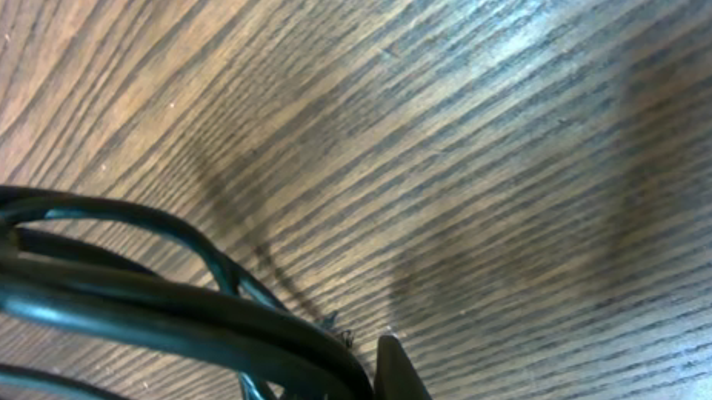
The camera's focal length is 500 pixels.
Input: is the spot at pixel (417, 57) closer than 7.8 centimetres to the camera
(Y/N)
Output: N.
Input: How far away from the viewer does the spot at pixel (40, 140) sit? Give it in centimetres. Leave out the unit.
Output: 17.4
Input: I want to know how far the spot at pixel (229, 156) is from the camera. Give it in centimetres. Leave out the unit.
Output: 13.4
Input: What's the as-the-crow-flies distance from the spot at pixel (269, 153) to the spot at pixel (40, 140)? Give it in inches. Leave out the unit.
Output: 3.9
